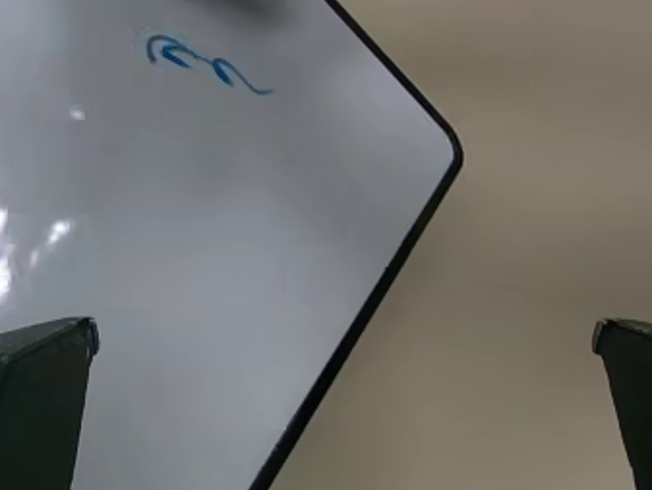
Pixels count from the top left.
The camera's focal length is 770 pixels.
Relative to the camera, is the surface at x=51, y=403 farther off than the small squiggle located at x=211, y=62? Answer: No.
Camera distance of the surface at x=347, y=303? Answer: It's about 23.6 cm away.
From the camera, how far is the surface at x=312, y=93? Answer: Its depth is about 26.4 cm.
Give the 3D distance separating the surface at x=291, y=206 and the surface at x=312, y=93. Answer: Looks like 4.7 cm.
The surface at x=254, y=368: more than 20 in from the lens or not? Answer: No.
